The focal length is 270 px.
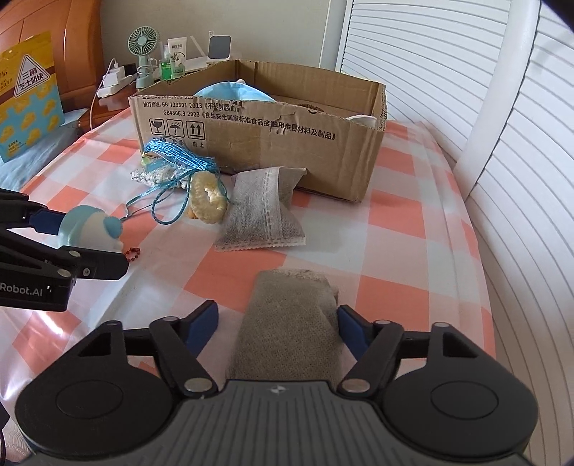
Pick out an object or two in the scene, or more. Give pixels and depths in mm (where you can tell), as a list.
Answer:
- yellow snack bag [27, 93]
- yellow plush [208, 195]: 197 mm
- grey sachet [291, 323]: 143 mm

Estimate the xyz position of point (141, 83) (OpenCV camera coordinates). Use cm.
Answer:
(-42.8, -50.3, 63.5)

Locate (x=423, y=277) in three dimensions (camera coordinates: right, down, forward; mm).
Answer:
(111, 25, 185)

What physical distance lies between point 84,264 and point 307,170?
0.183 meters

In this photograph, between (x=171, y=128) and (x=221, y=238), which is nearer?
(x=221, y=238)

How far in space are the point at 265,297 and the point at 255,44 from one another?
3.215ft

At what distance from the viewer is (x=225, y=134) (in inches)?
8.69

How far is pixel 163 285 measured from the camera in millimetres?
168

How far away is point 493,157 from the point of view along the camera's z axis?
0.252m

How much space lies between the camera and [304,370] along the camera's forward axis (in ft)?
0.409

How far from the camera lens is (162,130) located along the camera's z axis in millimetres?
235

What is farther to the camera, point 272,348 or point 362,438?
point 272,348

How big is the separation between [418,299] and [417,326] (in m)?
0.023

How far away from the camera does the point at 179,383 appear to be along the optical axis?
60mm

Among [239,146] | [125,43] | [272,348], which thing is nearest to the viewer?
[272,348]

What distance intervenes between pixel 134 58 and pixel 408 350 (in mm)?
1119

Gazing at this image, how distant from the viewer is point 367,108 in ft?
1.222

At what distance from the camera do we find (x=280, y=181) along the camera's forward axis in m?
0.205
